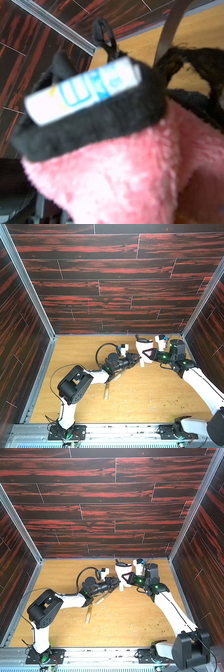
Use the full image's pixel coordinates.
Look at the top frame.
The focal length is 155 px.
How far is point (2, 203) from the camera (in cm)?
17.4
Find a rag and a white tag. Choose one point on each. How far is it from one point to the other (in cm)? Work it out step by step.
Rag: pixel (123, 176), depth: about 4.5 cm
White tag: pixel (83, 89), depth: about 4.9 cm
Offset across the image: about 2.7 cm
Depth offset = 4.9 - 4.5 = 0.4 cm
Total distance = sqrt(offset across the image^2 + depth offset^2) = sqrt(2.7^2 + 0.4^2) = 2.7 cm
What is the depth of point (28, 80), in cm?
71.0
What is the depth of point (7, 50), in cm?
65.2
